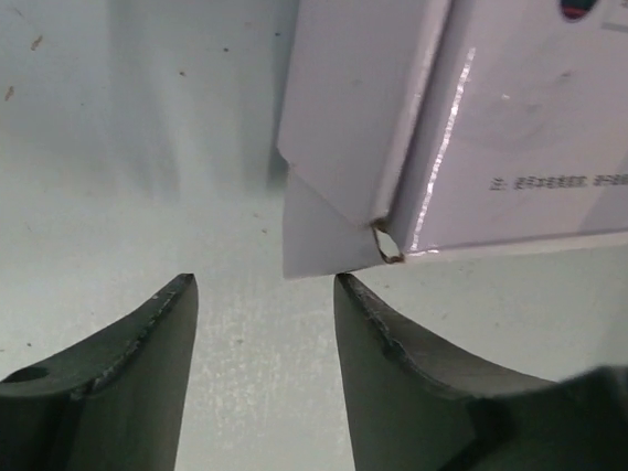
1. Would the spot at (288,164) be more than 6 centimeters from the camera in this shot? Return a boolean.
True
2. Camera distance of the spot at (481,351) (cm)? Leave out the unit.
30.2
3. How far from the camera would you say the spot at (343,47) is (cm)? Leave out the unit.
12.2
4. distance the spot at (71,27) and the spot at (269,55)
Answer in cm. Leave out the unit.
5.8
5. Does the camera see the spot at (269,55) from a shorter distance than the spot at (71,27)? Return a boolean.
False
6. distance the spot at (222,234) and the spot at (288,126)
Answer in cm. Leave out the unit.
4.8
7. What's the depth to the spot at (222,234) (cm)? Leave out the unit.
17.3
